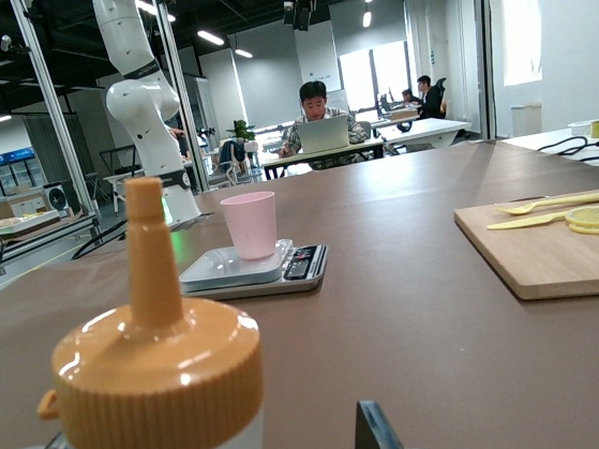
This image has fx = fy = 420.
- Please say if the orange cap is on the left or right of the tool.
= left
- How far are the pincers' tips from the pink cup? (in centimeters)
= 40.1
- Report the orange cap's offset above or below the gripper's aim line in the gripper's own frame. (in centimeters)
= 4.4 up
